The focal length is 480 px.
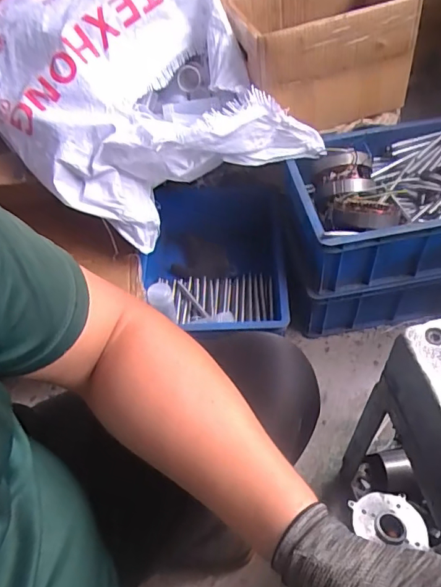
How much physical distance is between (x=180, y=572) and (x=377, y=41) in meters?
0.986

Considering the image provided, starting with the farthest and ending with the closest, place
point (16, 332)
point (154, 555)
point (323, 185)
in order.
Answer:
1. point (323, 185)
2. point (154, 555)
3. point (16, 332)

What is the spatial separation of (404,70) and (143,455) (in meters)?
0.928

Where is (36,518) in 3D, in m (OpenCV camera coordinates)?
(-0.130, 0.160, 0.332)

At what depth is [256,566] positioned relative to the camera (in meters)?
0.740

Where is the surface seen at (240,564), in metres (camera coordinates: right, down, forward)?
(0.033, 0.446, 0.744)

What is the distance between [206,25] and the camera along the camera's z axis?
3.163 ft

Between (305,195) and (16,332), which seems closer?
(16,332)

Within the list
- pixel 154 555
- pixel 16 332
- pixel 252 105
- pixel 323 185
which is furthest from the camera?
pixel 323 185

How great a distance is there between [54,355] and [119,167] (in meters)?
0.646

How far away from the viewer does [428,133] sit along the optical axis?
1.026 metres

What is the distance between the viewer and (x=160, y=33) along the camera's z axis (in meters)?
0.973

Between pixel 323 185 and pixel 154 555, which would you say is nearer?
pixel 154 555

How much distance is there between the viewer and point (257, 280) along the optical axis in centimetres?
106.9

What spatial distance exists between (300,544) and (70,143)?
77.6 cm

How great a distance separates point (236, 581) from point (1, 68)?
104.0 centimetres

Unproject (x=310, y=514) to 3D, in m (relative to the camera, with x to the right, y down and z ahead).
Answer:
(0.061, 0.150, 0.308)

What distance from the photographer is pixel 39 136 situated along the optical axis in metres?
0.910

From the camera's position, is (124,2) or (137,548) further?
(124,2)

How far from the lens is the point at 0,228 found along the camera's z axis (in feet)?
1.054

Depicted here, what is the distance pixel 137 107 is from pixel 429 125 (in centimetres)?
59.9

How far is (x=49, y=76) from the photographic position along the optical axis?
0.931 m

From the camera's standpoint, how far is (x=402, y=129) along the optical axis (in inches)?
40.68
